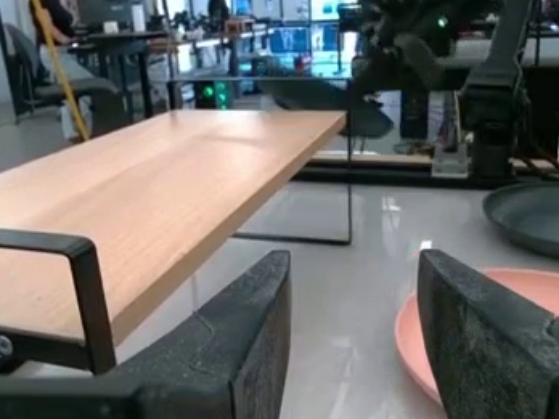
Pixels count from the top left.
(1) what is distance between the surface at (169, 140) and the surface at (421, 28)
Tell me briefly.
Solution: The distance is about 29.5 cm.
(2) Estimate the distance from the camera to the surface at (63, 260). Tell me briefly.
Solution: Approximately 23.0 cm.
(3) Say the depth of the surface at (169, 140). Tell me briefly.
Solution: Estimated at 42.5 cm.
(4) How far away from the viewer does the surface at (421, 28) sit? Tell me briefly.
Solution: 53.4 cm, roughly.
(5) How far is the surface at (256, 15) from the surface at (257, 331)? Tell me briefly.
Solution: roughly 467.6 cm
(6) So how far away from us is the surface at (32, 178) in this picture? Tell me briefly.
Solution: Close to 34.8 cm.
(7) Work out which of the surface at (257, 331) and the surface at (73, 362) is closer to the camera. Tell me briefly.
Solution: Going with the surface at (257, 331).
